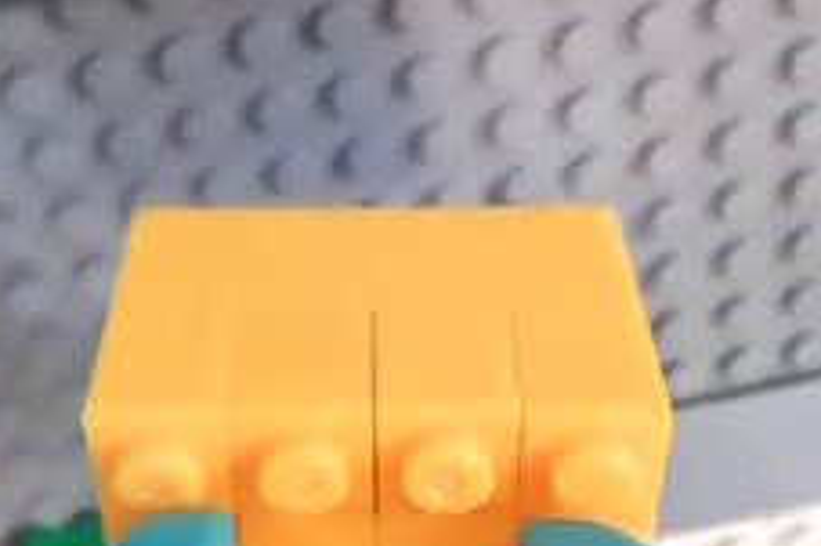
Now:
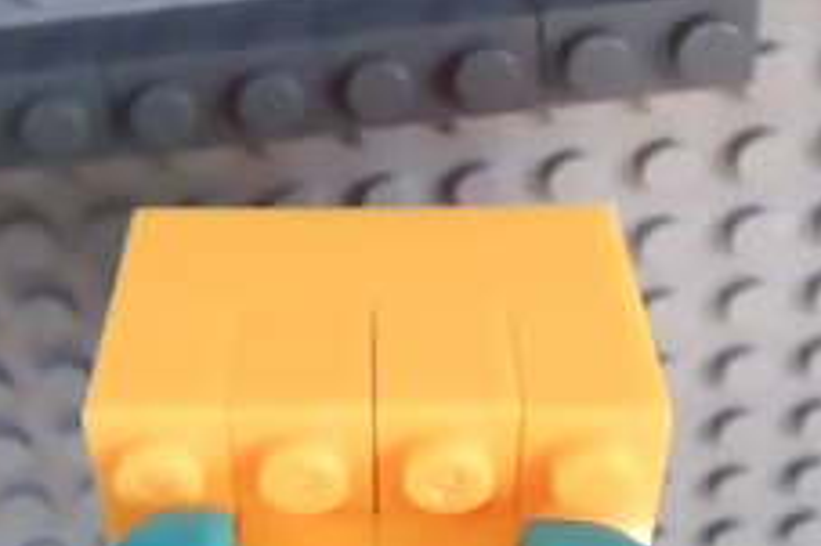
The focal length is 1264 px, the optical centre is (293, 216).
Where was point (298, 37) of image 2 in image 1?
out of view
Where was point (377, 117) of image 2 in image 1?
out of view
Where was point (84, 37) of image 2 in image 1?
out of view
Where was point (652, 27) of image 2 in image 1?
out of view
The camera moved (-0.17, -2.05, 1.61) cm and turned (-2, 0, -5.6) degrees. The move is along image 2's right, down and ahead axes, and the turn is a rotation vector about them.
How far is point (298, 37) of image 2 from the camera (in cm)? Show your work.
Match in image 1: out of view, so can't triangulate
Estimated depth ≈ 8.7 cm
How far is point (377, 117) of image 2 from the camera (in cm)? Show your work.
Match in image 1: out of view, so can't triangulate
Estimated depth ≈ 8.7 cm
